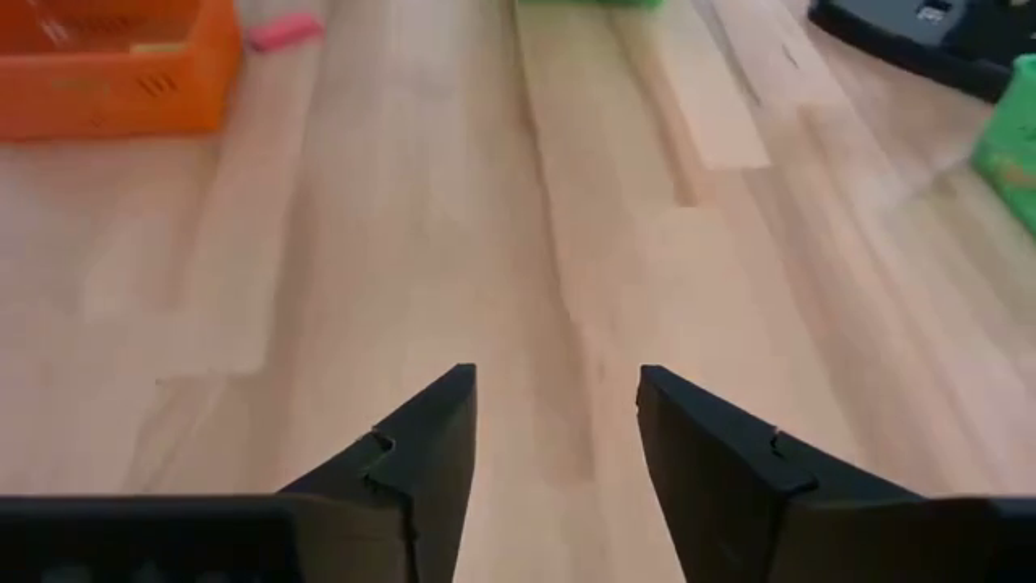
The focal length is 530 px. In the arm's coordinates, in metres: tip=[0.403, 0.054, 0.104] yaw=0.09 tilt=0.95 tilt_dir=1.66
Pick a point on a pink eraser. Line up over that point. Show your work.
Pink eraser: at (293, 26)
Going straight down, the gripper lands at: (540, 507)
Offset right in the image ≈ -0.164 m
Offset up in the image ≈ 0.311 m
Image right, in the arm's axes = (cos(yaw), sin(yaw)) = (cos(0.09), sin(0.09)) = (0.996, 0.090)
Image up, in the arm's axes = (-sin(yaw), cos(yaw)) = (-0.090, 0.996)
Move = offset right · image right + offset up · image up = -0.164 · (0.996, 0.090) + 0.311 · (-0.090, 0.996) = (-0.191, 0.295) m
Goal = tip + move = (0.403, 0.054) + (-0.191, 0.295) = (0.212, 0.349) m
Length of the move = √((-0.191)² + 0.295²) = 0.351 m
Lined up before the move (within 0.02 m)? 0.351 ≥ 0.02, so no
